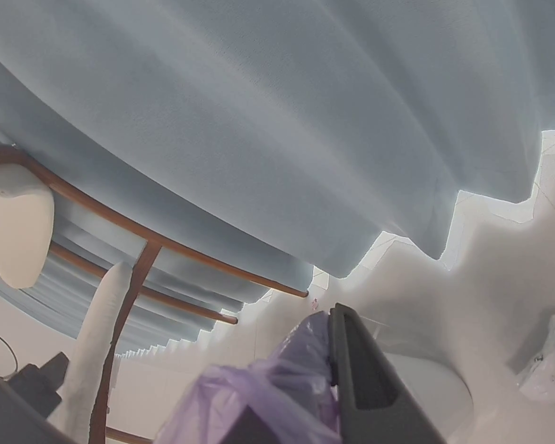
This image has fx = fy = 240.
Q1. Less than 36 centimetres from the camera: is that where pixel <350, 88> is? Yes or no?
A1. Yes.

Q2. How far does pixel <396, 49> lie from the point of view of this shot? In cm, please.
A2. 18.7 centimetres.

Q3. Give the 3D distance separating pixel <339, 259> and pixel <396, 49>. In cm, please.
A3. 39.6 centimetres.

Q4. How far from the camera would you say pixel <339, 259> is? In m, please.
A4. 0.494 metres.

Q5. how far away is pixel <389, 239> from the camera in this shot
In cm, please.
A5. 49.5 centimetres.

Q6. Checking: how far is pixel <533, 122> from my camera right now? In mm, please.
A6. 187 millimetres.

